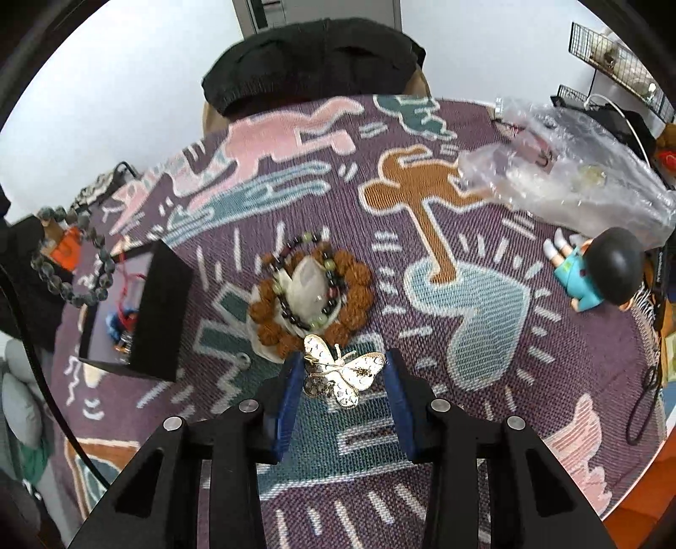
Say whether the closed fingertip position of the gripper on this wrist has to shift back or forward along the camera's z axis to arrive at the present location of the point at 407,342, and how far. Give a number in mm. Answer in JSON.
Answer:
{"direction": "forward", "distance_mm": 54}

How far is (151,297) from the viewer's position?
170mm

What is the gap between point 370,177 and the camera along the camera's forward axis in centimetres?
26.5

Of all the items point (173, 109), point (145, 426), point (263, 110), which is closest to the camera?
point (145, 426)

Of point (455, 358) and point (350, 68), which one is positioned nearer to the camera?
point (455, 358)

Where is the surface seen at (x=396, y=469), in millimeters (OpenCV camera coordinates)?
(36, 119, 141)

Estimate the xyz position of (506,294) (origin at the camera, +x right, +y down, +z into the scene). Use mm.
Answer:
(138, 4, 187)

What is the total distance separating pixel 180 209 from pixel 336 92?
38.0cm

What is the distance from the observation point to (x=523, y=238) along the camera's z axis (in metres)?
0.210

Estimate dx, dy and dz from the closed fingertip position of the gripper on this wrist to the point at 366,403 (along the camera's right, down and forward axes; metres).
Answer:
(0.016, 0.041, 0.037)

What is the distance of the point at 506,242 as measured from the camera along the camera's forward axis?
0.210 metres

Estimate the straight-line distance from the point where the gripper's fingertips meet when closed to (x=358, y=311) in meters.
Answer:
0.057

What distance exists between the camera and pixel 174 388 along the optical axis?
0.183m

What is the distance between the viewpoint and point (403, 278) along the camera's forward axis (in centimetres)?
20.7

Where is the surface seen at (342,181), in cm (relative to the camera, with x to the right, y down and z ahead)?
(0.0, -11.9, 26.6)

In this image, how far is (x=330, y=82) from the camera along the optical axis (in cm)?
40.6

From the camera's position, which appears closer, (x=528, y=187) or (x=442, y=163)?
(x=528, y=187)

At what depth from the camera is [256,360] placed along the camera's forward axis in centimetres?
18.9

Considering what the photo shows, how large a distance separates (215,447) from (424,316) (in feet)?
0.546

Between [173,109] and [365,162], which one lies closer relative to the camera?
[365,162]

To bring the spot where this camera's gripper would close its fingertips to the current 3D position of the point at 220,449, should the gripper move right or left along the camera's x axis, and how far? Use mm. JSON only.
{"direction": "left", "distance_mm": 35}

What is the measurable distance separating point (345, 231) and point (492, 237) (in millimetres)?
141

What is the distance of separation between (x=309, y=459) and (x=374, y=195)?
9.46 inches

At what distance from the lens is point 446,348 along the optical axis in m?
0.177

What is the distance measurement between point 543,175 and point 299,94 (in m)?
0.496

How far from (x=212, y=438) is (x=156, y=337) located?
15.5 centimetres

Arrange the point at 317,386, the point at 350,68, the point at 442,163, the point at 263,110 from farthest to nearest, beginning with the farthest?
the point at 263,110, the point at 350,68, the point at 442,163, the point at 317,386
